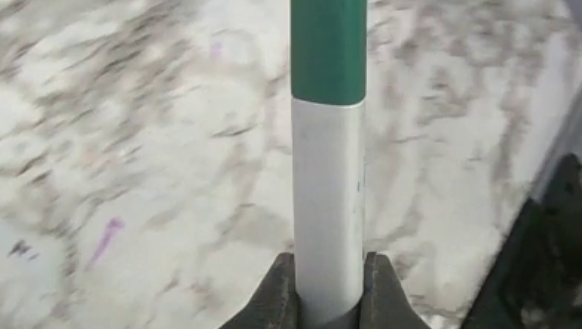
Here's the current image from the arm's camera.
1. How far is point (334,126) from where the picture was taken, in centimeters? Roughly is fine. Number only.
10
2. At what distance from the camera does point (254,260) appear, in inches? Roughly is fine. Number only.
13
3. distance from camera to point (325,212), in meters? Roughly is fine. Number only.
0.10
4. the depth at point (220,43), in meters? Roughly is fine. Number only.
0.36
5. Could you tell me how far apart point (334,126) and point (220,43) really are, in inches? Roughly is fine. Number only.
11
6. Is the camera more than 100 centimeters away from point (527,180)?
nope
